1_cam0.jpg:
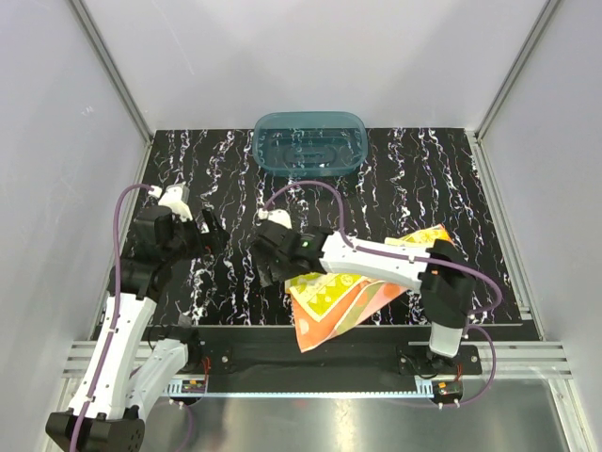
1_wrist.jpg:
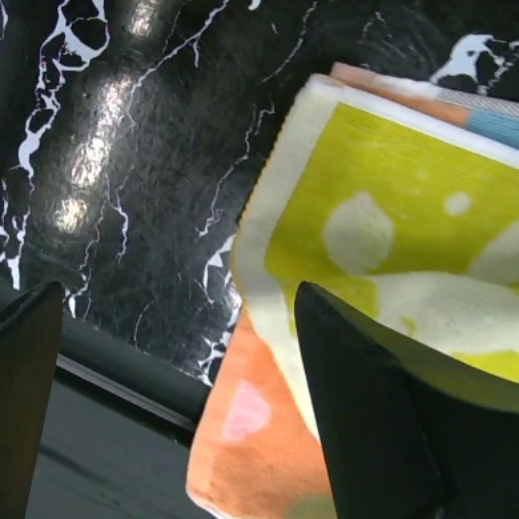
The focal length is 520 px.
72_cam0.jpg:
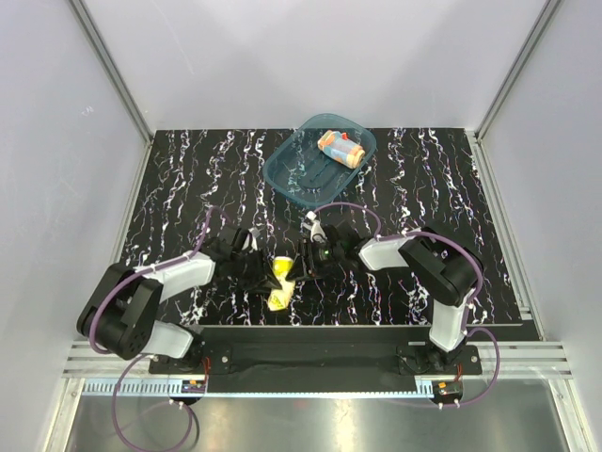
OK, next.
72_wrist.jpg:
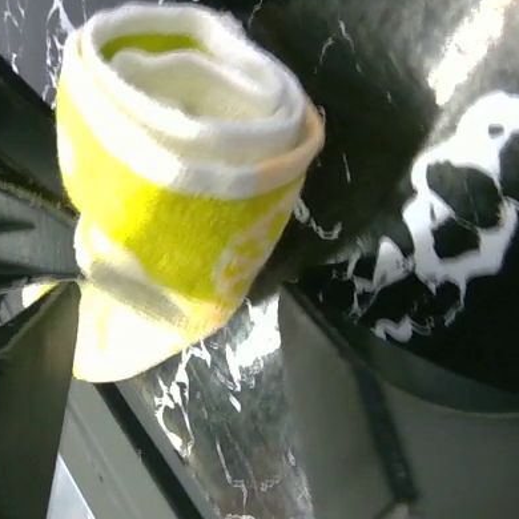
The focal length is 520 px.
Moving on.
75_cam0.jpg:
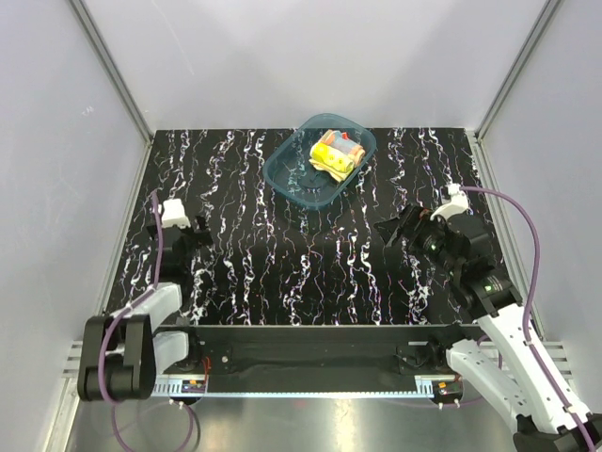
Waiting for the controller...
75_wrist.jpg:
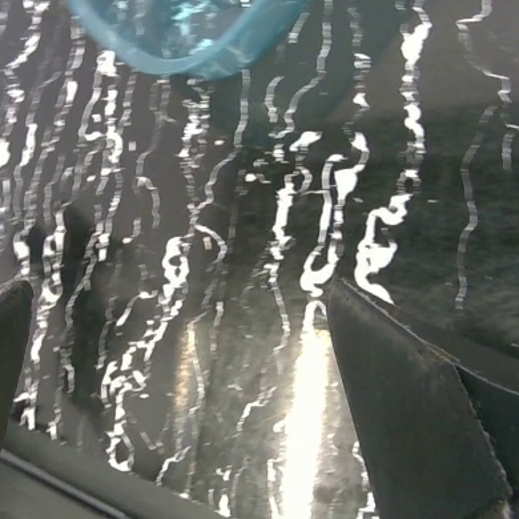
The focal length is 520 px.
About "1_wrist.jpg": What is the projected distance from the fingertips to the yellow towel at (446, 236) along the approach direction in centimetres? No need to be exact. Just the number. 6
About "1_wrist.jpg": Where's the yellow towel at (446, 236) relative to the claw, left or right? right
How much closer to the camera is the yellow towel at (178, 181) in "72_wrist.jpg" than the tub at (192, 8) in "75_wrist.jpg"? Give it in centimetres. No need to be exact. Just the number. 42
